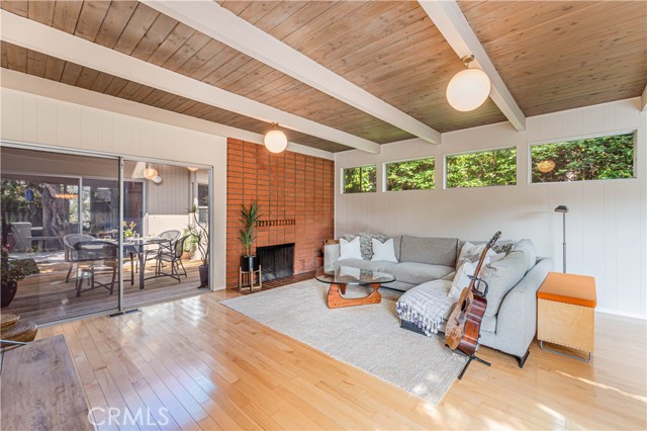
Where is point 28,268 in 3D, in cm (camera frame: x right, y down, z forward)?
(-325, 58, 312)

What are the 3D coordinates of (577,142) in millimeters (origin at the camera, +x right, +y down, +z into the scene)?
(3444, -993, 3834)

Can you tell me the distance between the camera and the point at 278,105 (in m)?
3.70

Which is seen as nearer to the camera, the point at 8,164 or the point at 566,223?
the point at 8,164

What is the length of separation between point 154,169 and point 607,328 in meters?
6.21

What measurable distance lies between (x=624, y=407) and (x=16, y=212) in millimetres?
5539

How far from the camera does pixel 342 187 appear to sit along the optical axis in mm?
6617

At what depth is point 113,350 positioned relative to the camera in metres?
2.61

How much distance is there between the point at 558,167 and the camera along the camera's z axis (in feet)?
13.0

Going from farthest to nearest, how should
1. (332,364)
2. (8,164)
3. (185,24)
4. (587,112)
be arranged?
(587,112) > (8,164) > (332,364) > (185,24)

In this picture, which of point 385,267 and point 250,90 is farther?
point 385,267

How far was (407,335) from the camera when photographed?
2900 mm

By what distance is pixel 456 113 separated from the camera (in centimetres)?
400

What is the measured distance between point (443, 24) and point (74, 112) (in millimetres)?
3926

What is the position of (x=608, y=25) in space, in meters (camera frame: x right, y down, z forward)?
(2.13, -1.42, 2.12)

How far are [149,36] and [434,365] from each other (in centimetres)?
353

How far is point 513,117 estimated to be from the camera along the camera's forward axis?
3584mm

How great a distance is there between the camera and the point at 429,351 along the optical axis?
258cm

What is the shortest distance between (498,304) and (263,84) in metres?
3.18

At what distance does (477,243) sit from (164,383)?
4223mm

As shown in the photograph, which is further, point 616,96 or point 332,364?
point 616,96

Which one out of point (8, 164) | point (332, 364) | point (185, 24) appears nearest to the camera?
point (185, 24)

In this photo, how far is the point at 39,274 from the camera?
10.5 feet
